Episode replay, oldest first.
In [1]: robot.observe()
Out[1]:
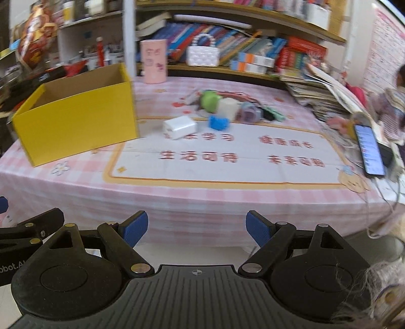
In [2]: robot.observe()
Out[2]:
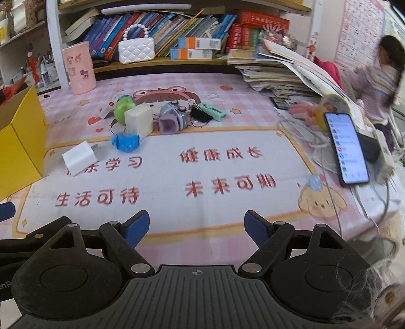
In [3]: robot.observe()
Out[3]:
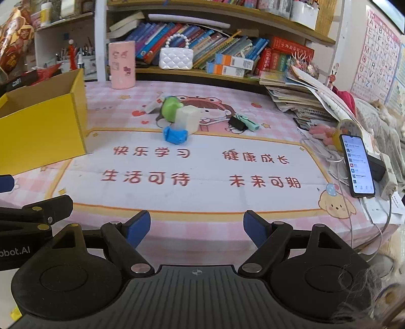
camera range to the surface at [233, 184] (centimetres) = 28.6
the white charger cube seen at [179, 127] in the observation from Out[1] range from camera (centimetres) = 34.8
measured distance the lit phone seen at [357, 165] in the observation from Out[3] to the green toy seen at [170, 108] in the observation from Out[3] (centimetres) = 43.8
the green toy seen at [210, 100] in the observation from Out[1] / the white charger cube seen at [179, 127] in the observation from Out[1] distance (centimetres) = 13.4
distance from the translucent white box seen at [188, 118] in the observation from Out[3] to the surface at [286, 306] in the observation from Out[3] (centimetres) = 33.5
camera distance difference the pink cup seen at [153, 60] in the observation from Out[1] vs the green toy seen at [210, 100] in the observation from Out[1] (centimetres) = 12.4
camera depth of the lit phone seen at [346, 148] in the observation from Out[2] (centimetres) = 27.8
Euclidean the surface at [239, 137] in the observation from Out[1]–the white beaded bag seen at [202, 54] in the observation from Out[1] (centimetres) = 46.9
